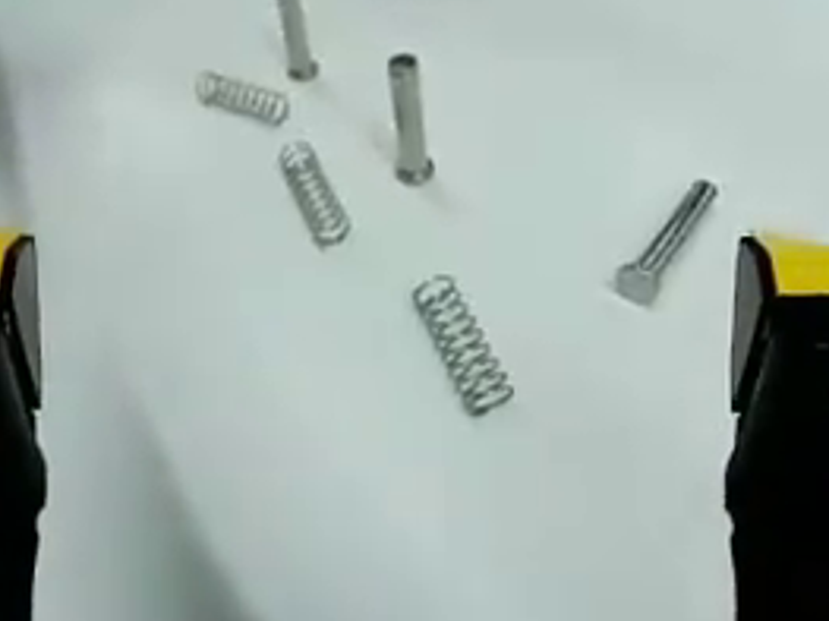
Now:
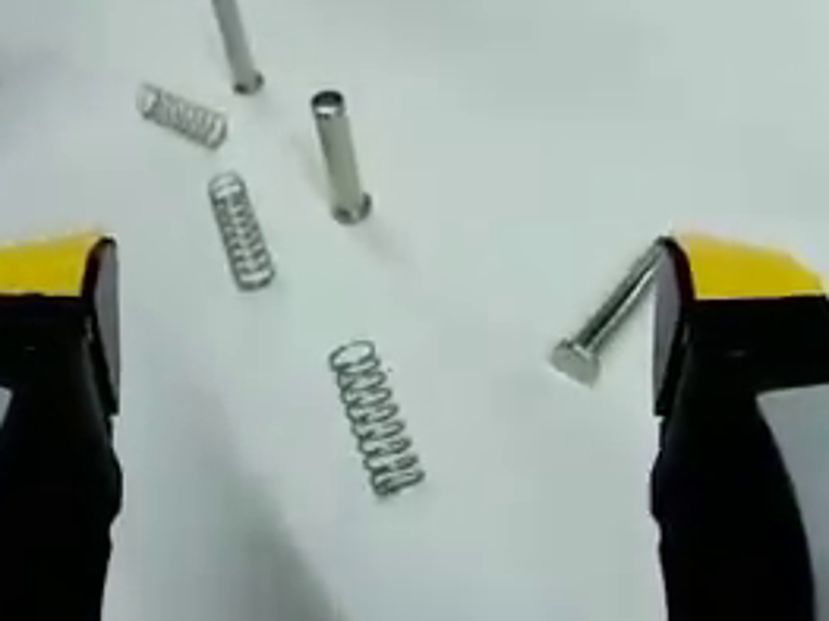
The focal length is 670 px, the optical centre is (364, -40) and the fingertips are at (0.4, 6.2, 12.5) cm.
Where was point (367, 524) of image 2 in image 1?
[457, 439]
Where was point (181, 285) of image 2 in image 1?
[257, 243]
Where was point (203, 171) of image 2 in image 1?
[270, 144]
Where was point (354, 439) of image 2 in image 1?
[443, 365]
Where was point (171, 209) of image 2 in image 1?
[239, 180]
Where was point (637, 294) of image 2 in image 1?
[691, 222]
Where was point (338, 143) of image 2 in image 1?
[408, 107]
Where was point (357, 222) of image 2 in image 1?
[420, 183]
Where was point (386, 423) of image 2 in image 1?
[473, 349]
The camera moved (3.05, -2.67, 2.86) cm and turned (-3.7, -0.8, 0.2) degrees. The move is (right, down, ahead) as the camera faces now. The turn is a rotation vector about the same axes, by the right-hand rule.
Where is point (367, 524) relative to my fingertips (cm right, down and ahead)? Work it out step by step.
In image 1: (457, 439)
Lens distortion: too large to triangulate
Depth by eye ≈ 13.7 cm
Right of the camera ≈ 0.1 cm
Down from the camera ≈ 15.7 cm
From the fingertips = (right, down, depth) - fingertips = (0.1, 15.7, 13.7) - (0.4, 6.2, 12.5) = (-0.3, 9.5, 1.2) cm
Between the fingers? no
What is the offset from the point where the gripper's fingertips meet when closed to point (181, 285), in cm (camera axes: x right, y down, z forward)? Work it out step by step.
In image 1: (257, 243)
Lens distortion: too large to triangulate
Depth by eye ≈ 22.3 cm
Right of the camera ≈ -6.9 cm
Down from the camera ≈ 12.2 cm
From the fingertips = (right, down, depth) - fingertips = (-6.9, 12.2, 22.3) - (0.4, 6.2, 12.5) = (-7.3, 6.0, 9.8) cm
Between the fingers? no
